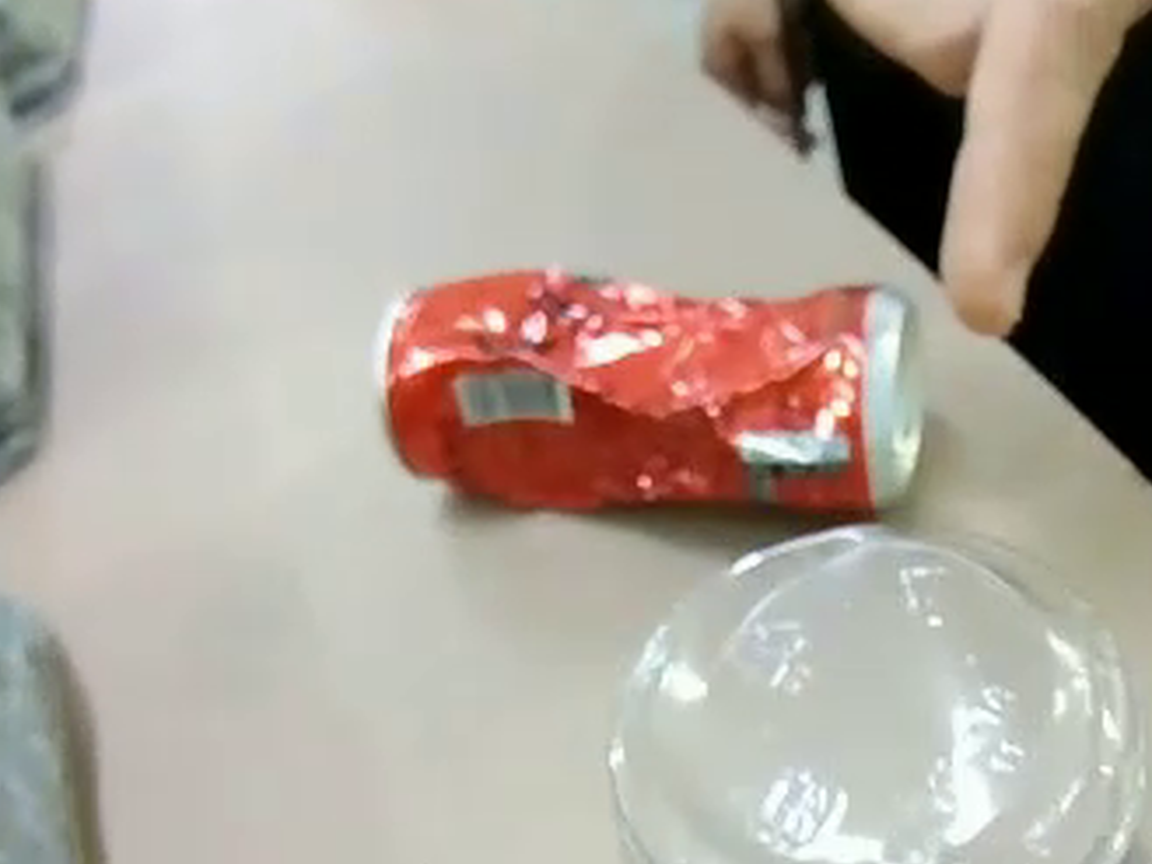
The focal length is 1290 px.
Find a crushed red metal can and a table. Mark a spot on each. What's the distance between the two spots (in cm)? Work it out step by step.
Crushed red metal can: pixel (642, 393), depth ≈ 28.3 cm
Table: pixel (414, 680), depth ≈ 28.9 cm
Offset across the image ≈ 8.3 cm
Depth offset = 28.9 − 28.3 = 0.6 cm
Distance = √(offset across the image² + depth offset²) = √(8.3² + 0.6²) = 8.3 cm
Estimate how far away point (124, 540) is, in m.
0.346
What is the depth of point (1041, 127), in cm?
19.1
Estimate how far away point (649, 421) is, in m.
0.283
